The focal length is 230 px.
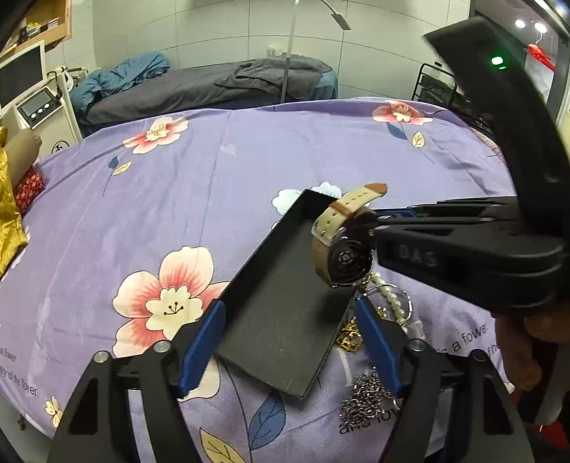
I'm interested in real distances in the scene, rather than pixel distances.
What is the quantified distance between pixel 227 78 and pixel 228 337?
2.834 feet

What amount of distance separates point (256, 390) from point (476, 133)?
68.8 cm

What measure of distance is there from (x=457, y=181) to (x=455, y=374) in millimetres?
390

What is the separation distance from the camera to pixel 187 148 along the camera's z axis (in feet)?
1.35

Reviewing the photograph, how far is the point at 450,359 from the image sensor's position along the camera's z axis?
0.203 ft

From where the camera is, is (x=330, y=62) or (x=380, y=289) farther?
(x=330, y=62)

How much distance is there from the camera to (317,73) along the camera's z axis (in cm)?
73.8

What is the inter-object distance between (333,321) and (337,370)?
0.05m

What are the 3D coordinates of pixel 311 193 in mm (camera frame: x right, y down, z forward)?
(30, -43, 262)

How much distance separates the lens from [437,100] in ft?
2.44

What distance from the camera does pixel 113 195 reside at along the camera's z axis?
1.030 feet

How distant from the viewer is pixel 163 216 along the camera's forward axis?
11.25 inches

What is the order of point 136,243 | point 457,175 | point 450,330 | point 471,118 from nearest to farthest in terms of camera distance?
point 450,330 < point 136,243 < point 457,175 < point 471,118

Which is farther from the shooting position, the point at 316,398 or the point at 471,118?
the point at 471,118

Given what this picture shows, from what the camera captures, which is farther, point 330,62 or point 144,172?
point 330,62

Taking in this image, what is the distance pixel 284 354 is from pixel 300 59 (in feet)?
3.28

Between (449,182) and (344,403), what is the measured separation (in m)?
0.38

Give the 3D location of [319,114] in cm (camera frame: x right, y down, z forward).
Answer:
(8.2, -28.3, 50.1)

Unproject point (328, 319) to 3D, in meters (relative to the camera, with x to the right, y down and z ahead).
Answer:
(0.040, 0.081, 0.201)

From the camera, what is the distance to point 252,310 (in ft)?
0.67

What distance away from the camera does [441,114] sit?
0.45 m

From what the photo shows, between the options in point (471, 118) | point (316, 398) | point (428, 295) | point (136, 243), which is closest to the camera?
point (316, 398)

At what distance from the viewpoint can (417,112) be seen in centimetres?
48.0
